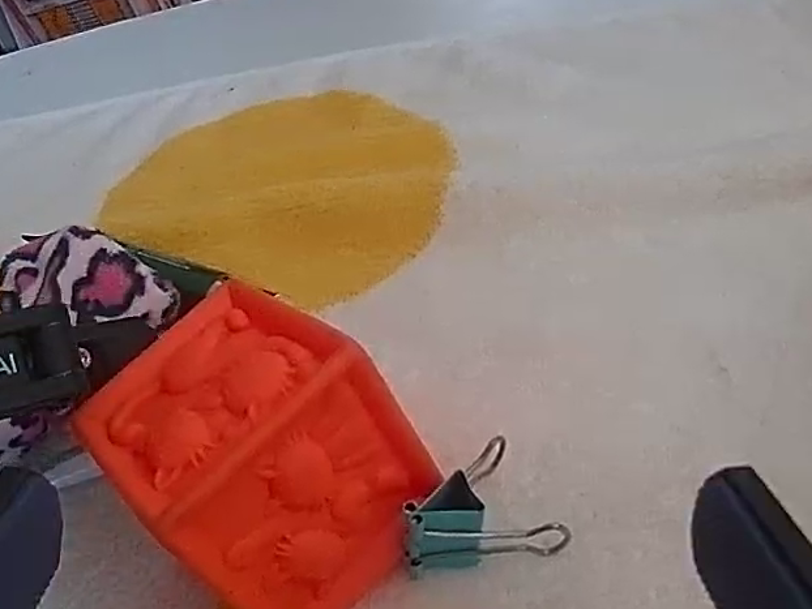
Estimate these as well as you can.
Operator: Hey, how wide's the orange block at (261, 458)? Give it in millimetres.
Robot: 53 millimetres
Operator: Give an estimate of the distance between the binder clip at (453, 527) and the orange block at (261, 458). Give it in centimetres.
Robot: 4.5 centimetres
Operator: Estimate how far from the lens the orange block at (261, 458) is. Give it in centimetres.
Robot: 14.6 centimetres
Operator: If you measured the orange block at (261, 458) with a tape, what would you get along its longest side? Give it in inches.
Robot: 2.9 inches
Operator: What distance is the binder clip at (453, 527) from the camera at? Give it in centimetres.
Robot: 16.1 centimetres
